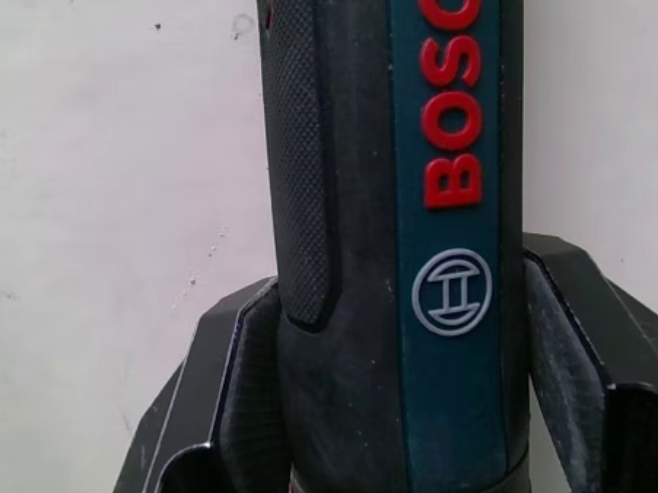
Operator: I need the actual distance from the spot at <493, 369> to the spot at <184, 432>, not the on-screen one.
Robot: As the crow flies, the spot at <493, 369> to the spot at <184, 432> is 1.6 inches.
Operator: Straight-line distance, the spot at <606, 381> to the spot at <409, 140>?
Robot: The spot at <606, 381> and the spot at <409, 140> sit about 1.4 inches from each other.
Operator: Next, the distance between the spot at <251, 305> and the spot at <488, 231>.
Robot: The straight-line distance between the spot at <251, 305> and the spot at <488, 231> is 1.4 inches.
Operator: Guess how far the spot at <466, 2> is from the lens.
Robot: The spot at <466, 2> is at a depth of 2.7 inches.
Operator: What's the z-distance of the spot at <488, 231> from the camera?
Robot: The range from the camera to the spot at <488, 231> is 2.9 inches.
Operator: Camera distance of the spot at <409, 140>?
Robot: The distance between the lens and the spot at <409, 140> is 2.7 inches.
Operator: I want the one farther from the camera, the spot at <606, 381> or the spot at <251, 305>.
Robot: Between the spot at <606, 381> and the spot at <251, 305>, the one lying at greater depth is the spot at <251, 305>.
